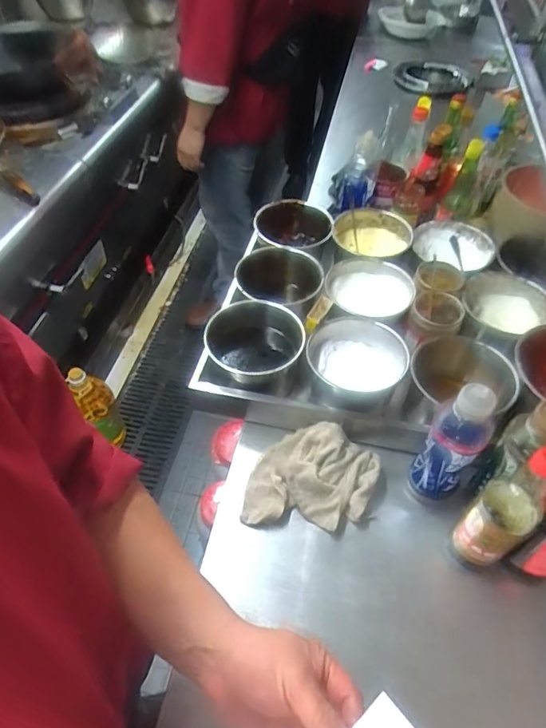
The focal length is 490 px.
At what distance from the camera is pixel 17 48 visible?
165.6 cm

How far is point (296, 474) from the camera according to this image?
0.713 m

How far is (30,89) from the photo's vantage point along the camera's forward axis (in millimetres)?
1583

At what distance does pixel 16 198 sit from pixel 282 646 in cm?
125.8

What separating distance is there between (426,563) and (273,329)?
43.8 centimetres

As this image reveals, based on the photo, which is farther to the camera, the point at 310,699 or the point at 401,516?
the point at 401,516

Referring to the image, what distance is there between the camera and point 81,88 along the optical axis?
5.175ft

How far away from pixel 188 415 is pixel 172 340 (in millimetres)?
384

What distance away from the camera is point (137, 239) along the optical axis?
5.980 ft

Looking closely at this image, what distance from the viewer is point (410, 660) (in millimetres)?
574

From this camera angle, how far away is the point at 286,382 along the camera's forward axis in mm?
869

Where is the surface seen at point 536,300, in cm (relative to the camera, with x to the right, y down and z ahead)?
(47.4, -11.4, 88.2)

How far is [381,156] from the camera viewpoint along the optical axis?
1194 millimetres

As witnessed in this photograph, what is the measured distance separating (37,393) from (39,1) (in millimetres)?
2591

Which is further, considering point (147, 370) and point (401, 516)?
point (147, 370)

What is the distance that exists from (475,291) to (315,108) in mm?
1994

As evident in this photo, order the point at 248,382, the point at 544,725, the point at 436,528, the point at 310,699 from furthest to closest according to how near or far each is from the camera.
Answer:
the point at 248,382 → the point at 436,528 → the point at 544,725 → the point at 310,699

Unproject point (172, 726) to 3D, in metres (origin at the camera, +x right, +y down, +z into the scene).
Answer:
(-0.113, 0.406, 0.550)

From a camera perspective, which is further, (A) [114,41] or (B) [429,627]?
(A) [114,41]

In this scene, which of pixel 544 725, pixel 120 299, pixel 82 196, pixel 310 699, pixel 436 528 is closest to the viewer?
pixel 310 699

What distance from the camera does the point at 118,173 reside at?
5.757 feet

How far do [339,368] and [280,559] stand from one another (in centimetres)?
34.0

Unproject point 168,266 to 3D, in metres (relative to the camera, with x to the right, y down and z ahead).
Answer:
(-0.495, -0.461, 2.308)
